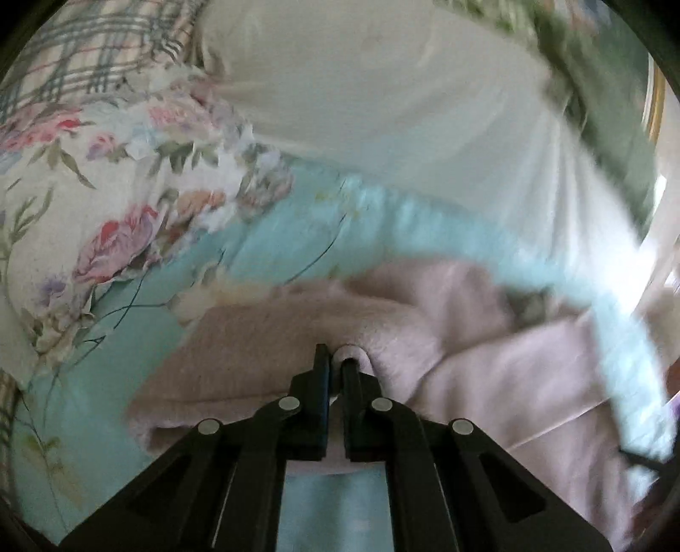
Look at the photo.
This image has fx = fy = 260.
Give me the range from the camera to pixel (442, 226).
Roughly 382 millimeters from the viewpoint.

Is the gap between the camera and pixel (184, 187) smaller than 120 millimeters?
no

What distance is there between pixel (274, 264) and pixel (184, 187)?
About 135 millimeters apart.

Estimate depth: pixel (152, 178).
202 millimeters or so.

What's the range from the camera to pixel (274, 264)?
It's 286 millimeters away.

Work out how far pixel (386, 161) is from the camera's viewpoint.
Close to 332 millimeters.

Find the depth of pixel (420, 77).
The camera is 235 millimeters from pixel (420, 77).

